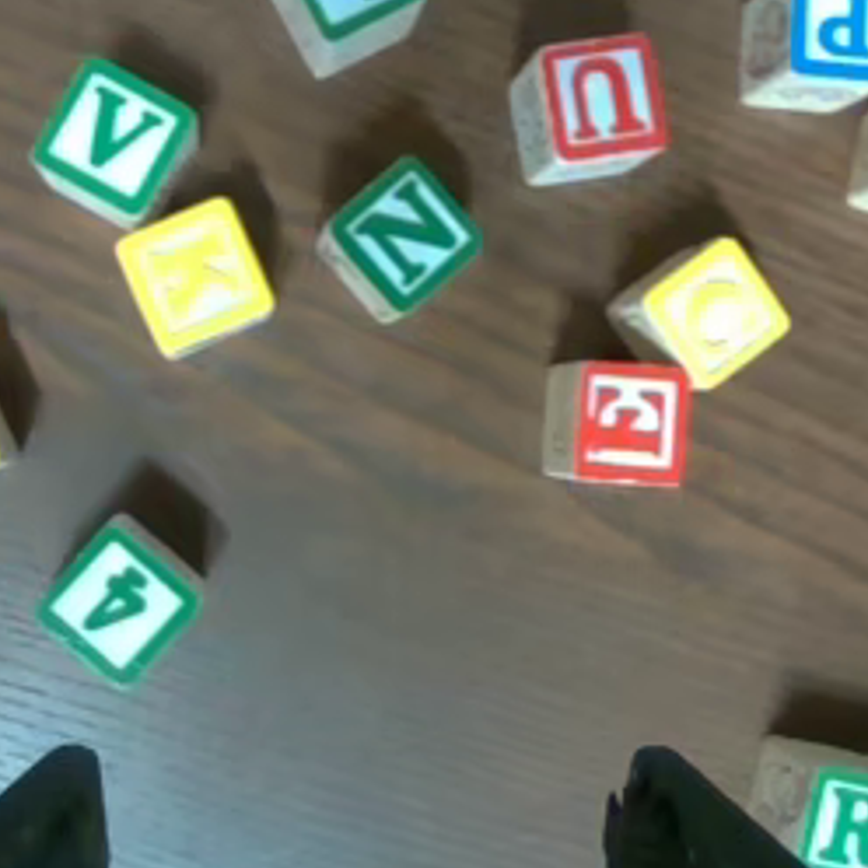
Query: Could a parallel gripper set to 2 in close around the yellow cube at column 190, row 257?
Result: yep
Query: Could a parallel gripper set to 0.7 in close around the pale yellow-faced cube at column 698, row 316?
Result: nope
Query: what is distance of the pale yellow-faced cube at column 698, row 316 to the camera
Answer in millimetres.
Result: Depth: 290 mm.
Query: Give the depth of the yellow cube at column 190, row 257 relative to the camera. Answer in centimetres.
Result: It's 27.5 cm away.
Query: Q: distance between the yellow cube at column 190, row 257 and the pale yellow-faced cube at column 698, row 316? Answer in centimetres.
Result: My estimate is 12.9 cm.
